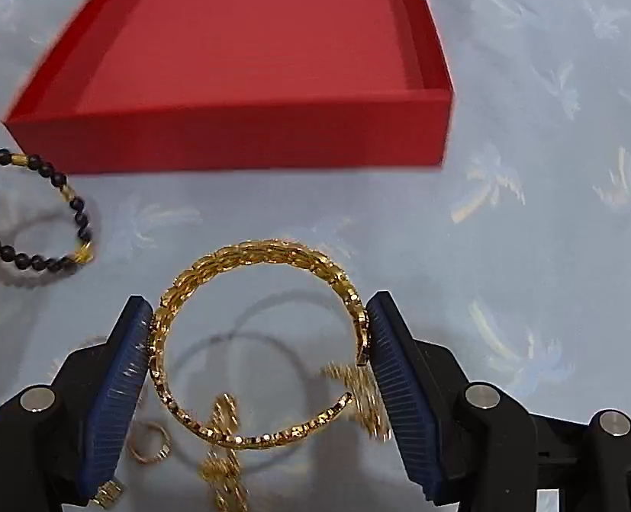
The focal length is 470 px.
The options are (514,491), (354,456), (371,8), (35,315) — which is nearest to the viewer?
(514,491)

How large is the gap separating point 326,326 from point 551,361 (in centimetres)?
9.5

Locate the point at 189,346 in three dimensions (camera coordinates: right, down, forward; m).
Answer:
(-0.051, 0.038, 0.189)

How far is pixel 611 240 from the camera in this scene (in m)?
0.203

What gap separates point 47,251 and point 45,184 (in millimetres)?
55

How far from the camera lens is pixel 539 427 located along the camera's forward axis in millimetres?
77

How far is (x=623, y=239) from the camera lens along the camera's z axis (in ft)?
0.663

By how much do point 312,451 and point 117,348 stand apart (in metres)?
0.096

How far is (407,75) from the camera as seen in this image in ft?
0.900

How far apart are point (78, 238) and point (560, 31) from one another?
35.1cm

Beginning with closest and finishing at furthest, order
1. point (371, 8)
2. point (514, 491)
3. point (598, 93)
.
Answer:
point (514, 491) < point (598, 93) < point (371, 8)

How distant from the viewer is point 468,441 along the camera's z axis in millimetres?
75

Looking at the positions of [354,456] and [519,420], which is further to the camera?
[354,456]

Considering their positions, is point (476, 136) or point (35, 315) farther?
point (476, 136)

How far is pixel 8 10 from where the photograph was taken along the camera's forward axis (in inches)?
15.98

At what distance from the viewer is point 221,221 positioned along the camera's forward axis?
0.226 metres

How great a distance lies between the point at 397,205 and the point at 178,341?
0.119 m

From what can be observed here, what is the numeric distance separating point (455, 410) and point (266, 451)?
0.336ft

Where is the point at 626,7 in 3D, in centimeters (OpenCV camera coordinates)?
(26.8, -19.1, 29.0)

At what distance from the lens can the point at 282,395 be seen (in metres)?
0.176

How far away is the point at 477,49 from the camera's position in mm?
283

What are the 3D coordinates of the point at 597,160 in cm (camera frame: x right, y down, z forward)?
(16.2, -4.8, 23.2)

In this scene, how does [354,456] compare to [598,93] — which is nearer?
[354,456]
